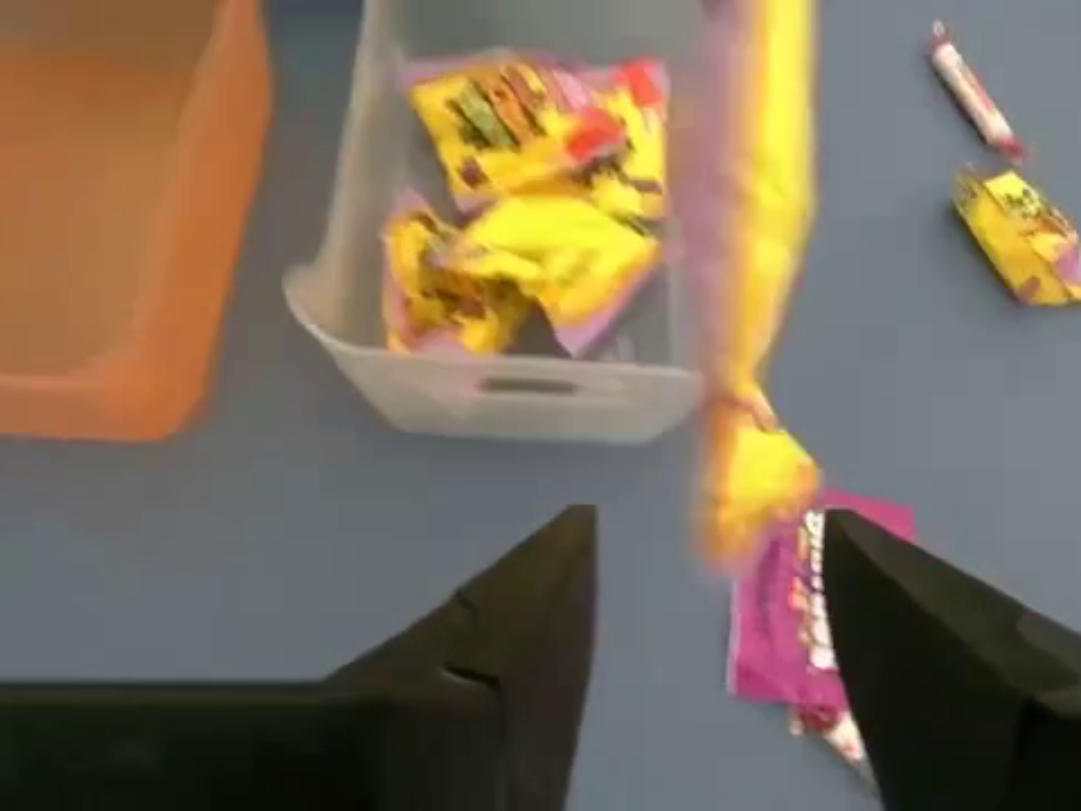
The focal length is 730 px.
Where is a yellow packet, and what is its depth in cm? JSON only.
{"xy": [1021, 228], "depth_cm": 33.6}
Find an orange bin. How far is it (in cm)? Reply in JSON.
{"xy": [95, 97], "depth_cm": 29.2}
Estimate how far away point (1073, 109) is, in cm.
40.9
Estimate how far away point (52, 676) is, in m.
0.220
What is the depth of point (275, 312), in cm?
27.6
